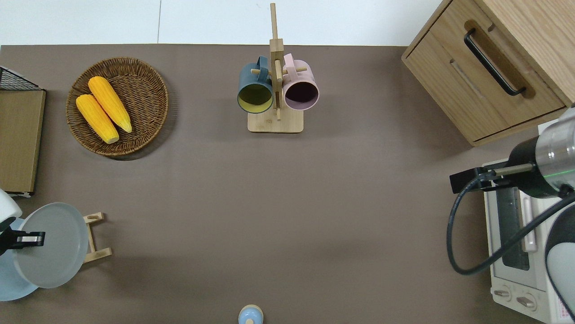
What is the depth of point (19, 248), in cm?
59.0
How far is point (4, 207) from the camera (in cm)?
49.1
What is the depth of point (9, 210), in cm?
49.2
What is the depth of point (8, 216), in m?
0.490
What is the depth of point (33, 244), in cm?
58.8
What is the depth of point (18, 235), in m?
0.562
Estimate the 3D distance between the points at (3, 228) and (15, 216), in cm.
2.4
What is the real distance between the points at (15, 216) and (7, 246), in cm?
8.6
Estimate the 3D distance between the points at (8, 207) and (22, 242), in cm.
11.4
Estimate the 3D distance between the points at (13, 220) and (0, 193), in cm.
4.7
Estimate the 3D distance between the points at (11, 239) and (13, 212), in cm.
8.8
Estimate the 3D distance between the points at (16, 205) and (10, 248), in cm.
12.7
